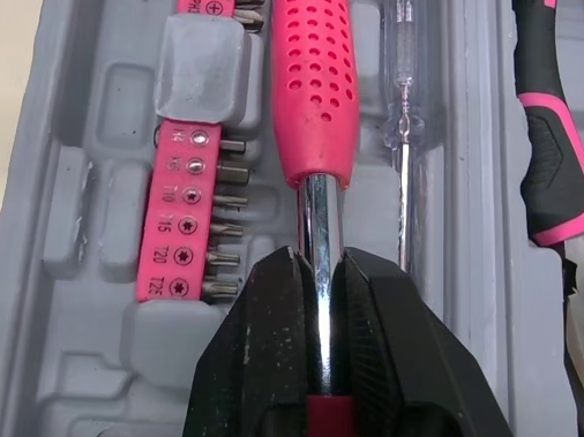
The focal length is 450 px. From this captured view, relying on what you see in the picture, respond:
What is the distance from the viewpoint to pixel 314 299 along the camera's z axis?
9.0 cm

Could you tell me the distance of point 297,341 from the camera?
0.07 metres

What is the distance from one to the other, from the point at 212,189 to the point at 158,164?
1.5 centimetres

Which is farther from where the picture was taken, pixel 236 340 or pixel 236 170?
pixel 236 170

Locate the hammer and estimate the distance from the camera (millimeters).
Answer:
[312, 73], 106 millimeters

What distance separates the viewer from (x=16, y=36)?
0.13 meters

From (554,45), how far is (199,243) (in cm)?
11.9

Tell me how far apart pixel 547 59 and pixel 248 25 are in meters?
0.09

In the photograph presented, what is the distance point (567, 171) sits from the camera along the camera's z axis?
12.4cm

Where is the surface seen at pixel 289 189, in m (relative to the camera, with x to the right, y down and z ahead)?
(-0.001, -0.008, 0.123)

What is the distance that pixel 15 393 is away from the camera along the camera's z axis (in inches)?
3.92

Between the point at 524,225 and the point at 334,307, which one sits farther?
the point at 524,225

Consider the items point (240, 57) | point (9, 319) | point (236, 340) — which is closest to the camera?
point (236, 340)

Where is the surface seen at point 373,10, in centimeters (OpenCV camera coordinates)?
(2.4, -6.2, 13.5)

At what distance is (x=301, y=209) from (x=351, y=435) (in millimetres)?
47

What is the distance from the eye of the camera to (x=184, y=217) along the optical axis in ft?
0.36

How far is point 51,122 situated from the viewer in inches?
4.41

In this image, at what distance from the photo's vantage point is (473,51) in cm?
12.8
